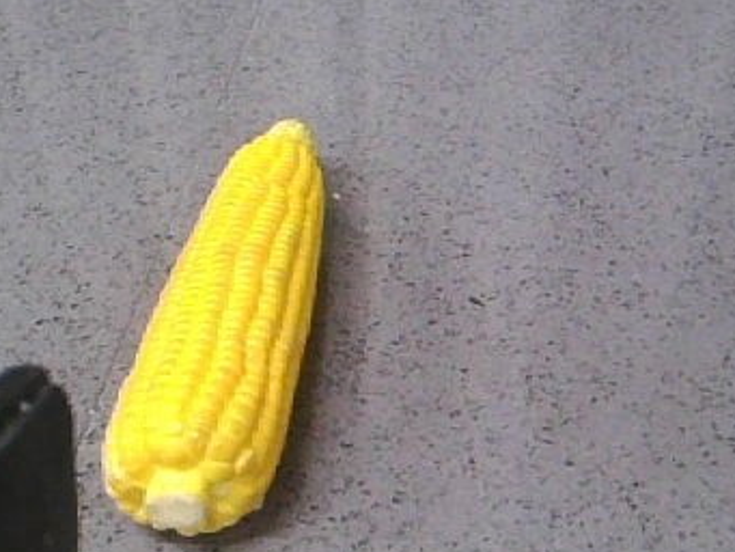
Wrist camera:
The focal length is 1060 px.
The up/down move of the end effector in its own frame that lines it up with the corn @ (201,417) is 0.10 meters down.
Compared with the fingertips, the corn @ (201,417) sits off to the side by 0.06 meters to the left.
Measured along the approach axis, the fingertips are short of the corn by 0.15 meters.
